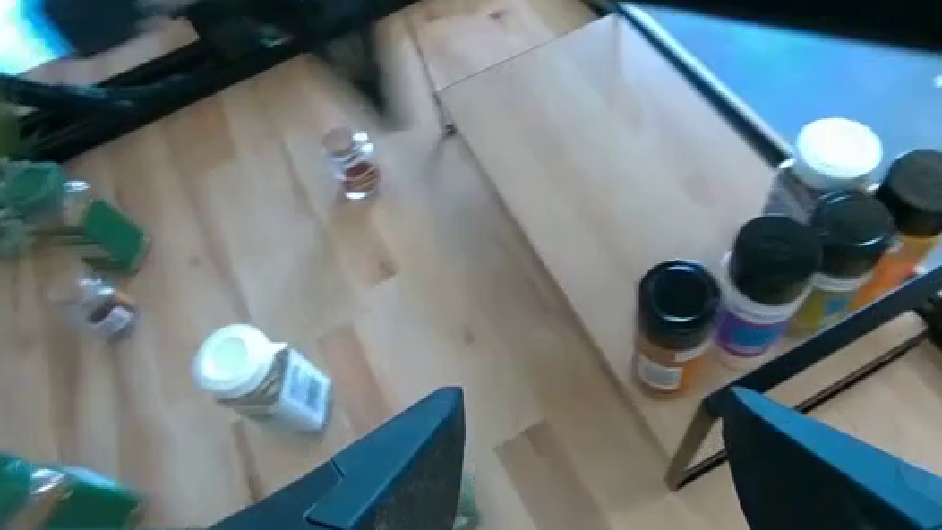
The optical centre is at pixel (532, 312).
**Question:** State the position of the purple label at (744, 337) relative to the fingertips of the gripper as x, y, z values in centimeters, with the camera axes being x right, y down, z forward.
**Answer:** (10.9, -0.4, 23.8)

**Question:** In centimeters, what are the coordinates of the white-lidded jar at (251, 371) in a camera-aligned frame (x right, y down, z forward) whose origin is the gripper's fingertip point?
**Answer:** (-19.3, 1.8, 25.2)

